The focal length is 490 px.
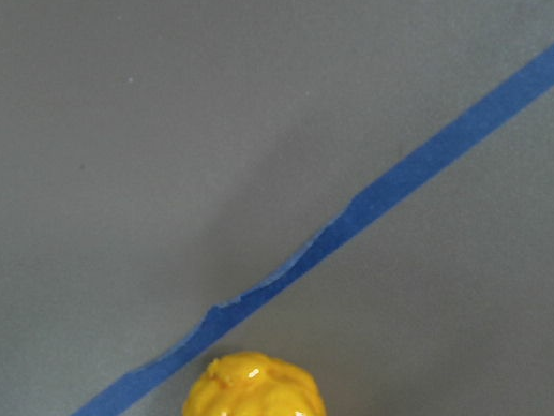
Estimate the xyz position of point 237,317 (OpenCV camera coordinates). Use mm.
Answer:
(-13, 37, 163)

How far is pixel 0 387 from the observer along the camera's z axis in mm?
170

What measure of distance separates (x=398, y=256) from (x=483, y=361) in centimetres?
4.4

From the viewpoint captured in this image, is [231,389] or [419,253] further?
[419,253]

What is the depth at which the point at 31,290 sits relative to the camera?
166 mm

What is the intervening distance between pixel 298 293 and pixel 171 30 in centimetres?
9.4

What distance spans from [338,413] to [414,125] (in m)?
0.096

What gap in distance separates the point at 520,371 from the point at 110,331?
0.442ft

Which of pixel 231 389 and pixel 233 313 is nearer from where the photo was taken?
pixel 231 389

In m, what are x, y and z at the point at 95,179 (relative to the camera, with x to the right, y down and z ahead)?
(-0.060, -0.009, 0.162)

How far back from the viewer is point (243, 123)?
15.8 centimetres

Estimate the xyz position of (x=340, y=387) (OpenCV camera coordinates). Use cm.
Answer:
(2.1, 5.9, 16.3)

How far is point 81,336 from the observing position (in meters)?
0.167

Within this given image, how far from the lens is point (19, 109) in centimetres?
16.1

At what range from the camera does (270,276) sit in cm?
16.1

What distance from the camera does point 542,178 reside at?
0.155 metres

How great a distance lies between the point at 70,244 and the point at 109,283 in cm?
1.9

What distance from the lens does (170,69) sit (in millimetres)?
158

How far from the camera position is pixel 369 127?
15.6 centimetres

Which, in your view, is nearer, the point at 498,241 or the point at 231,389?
the point at 231,389

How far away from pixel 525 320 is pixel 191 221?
0.111 m
